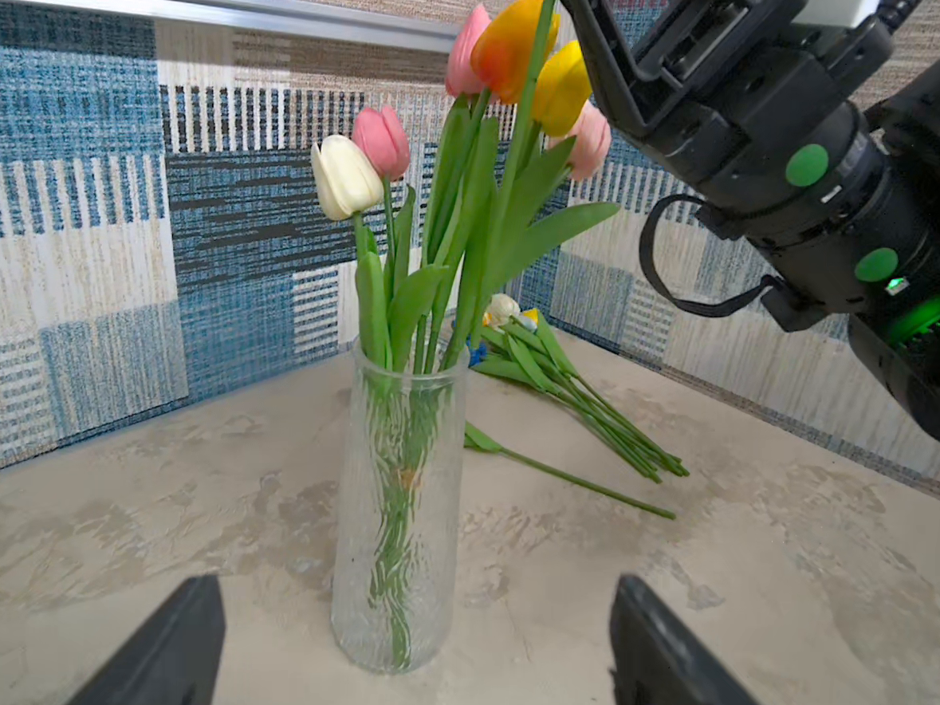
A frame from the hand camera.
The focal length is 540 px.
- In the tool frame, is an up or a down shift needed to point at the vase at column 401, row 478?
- Down.
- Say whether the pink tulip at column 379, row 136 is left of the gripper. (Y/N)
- Y.
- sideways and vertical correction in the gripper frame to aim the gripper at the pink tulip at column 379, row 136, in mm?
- 14 mm to the left and 28 mm up.
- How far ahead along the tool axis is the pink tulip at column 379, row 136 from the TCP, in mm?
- 248 mm.
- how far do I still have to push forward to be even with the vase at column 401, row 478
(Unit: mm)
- 162 mm.
